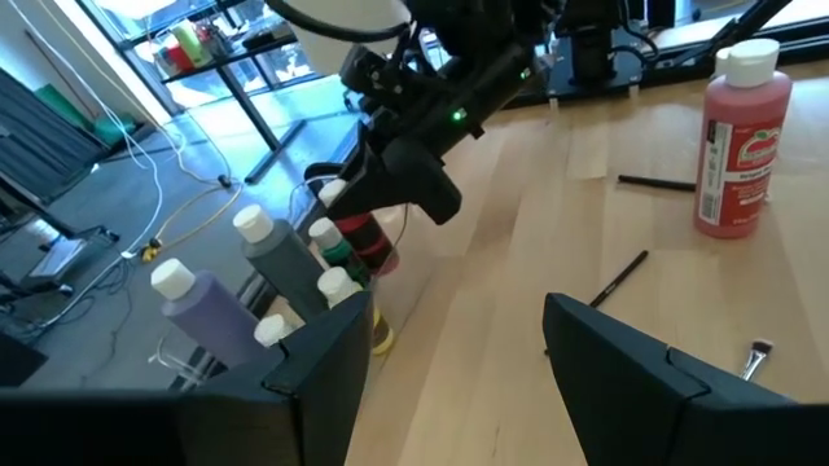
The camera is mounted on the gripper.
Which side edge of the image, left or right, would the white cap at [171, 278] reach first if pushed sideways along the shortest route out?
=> Left.
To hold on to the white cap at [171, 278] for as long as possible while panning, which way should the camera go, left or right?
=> Left.
